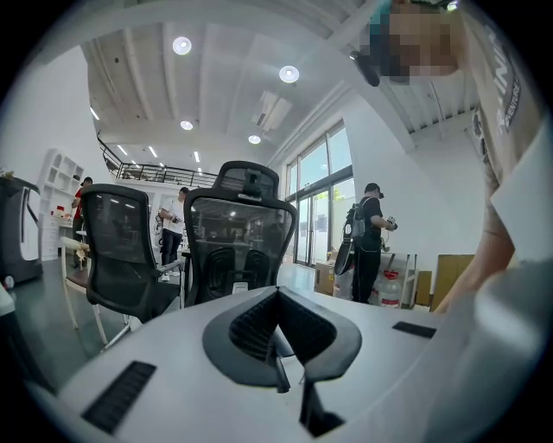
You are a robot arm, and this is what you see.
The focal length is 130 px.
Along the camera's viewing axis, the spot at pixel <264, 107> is 128.8 inches out.
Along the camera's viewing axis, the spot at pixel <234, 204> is 20.5 inches out.
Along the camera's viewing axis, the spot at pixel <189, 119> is 149.2 inches out.
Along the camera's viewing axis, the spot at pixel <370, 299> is 49.5 inches out.
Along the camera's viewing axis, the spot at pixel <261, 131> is 178.4 inches out.
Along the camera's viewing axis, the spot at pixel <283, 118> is 146.2 inches out.
